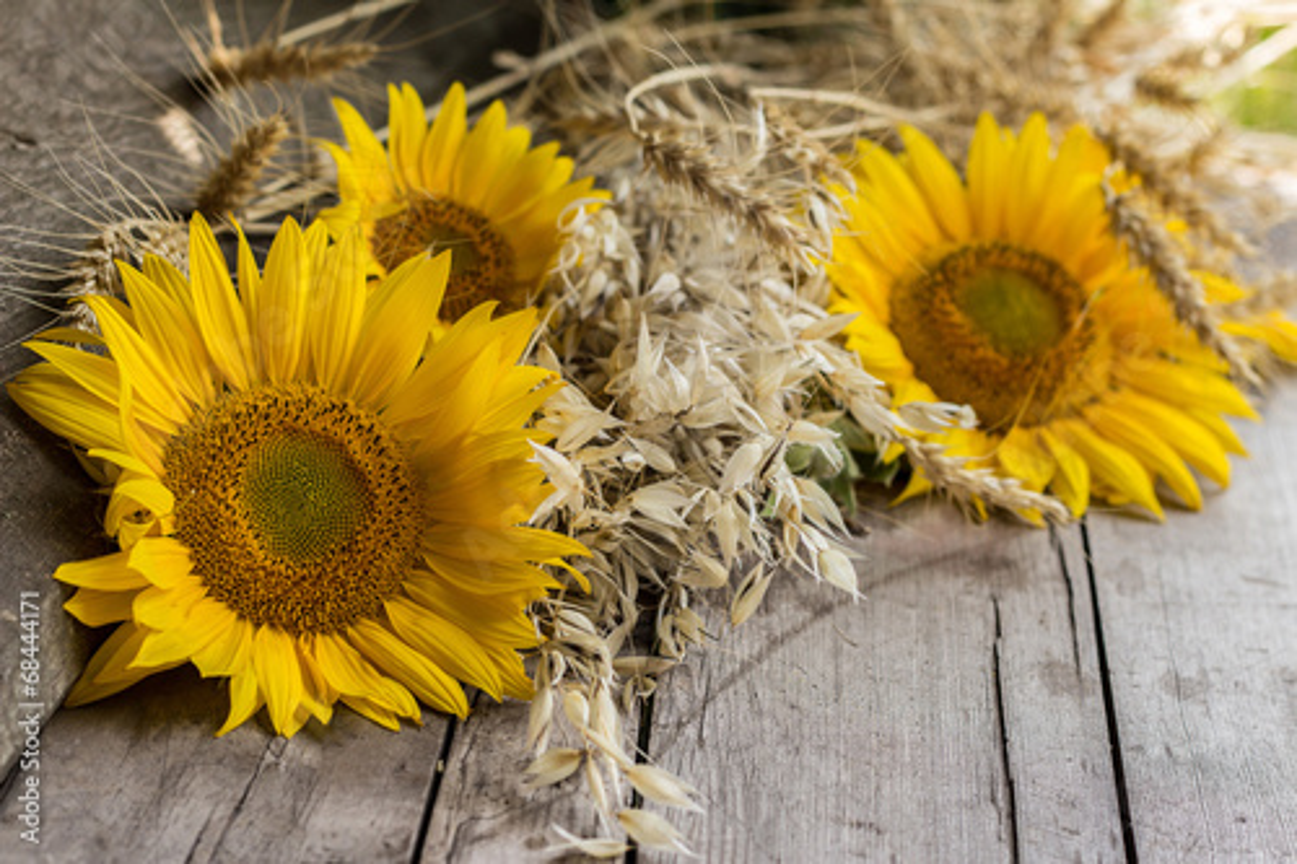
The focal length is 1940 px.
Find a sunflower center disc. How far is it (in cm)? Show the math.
Location: (294, 507)
Edges: (190, 421), (395, 592)
Apparent size = sqrt((395 - 190)^2 + (592 - 421)^2) = 267 px
True size: about 6.4 cm
Distance = focal length * true size / apparent size = 1940 * 6.4 / 267 = 46.5 cm
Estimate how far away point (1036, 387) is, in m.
0.566
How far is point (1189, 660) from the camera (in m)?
0.517
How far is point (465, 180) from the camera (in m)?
0.537
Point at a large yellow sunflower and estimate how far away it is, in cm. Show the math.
Location: (307, 481)
Edges: (89, 304), (530, 688)
Apparent size = sqrt((530 - 89)^2 + (688 - 304)^2) = 585 px
True size: about 14.0 cm
Distance = focal length * true size / apparent size = 1940 * 14.0 / 585 = 46.4 cm
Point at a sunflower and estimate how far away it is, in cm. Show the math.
Location: (1033, 317)
Edges: (857, 156), (1225, 483)
Apparent size = sqrt((1225 - 857)^2 + (483 - 156)^2) = 492 px
True size: about 14.6 cm
Distance = focal length * true size / apparent size = 1940 * 14.6 / 492 = 57.6 cm
